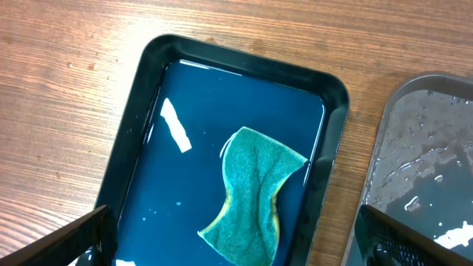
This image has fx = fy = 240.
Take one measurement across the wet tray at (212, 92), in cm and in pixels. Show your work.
True size ≈ 18.7 cm
Edge pixels: (114, 142), (323, 195)
Apparent size = √((323 - 114)² + (195 - 142)²) = 216 px
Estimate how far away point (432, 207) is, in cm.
22.7
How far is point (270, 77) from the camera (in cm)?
23.5
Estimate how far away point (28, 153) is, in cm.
25.8
